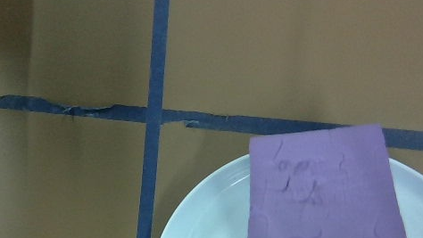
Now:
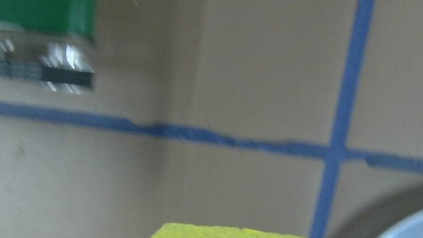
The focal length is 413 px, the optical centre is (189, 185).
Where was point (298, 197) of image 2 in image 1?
[124, 162]
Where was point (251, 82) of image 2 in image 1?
[77, 51]
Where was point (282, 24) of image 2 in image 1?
out of view
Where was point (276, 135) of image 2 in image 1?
[102, 100]
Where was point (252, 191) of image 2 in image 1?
[84, 157]
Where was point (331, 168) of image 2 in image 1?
[154, 132]
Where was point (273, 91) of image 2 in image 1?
[95, 58]
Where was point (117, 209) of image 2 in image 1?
out of view
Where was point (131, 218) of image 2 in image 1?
out of view
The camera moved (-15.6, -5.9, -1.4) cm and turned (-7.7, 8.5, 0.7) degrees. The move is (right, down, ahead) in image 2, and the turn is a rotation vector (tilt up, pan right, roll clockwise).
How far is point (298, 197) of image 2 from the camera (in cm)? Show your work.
Match in image 1: (124, 162)
Lens distortion: small
Corrected for the turn = (124, 162) rotated by (7.7, -8.5, -0.7) degrees = (57, 105)
Parallax in x = 57 - 298 = -241 px
Pixels from centre = 57 - 189 = -132 px
Depth = (focal length * move right - pixels from centre * move ahead) / parallax = (413 * (-15.6) - (-132) * (-1.4)) / (-241) = (-6442.8 - 184.8) / (-241) = -6627.6 / (-241) = 27.5 cm
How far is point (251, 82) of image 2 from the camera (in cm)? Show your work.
Match in image 1: (77, 51)
Lens distortion: small
Corrected for the turn = (77, 51) rotated by (7.7, -8.5, -0.7) degrees = (-3, -21)
Parallax in x = -3 - 251 = -254 px
Pixels from centre = -3 - 189 = -192 px
Depth = (focal length * move right - pixels from centre * move ahead) / parallax = (413 * (-15.6) - (-192) * (-1.4)) / (-254) = (-6442.8 - 268.8) / (-254) = -6711.6 / (-254) = 26.4 cm
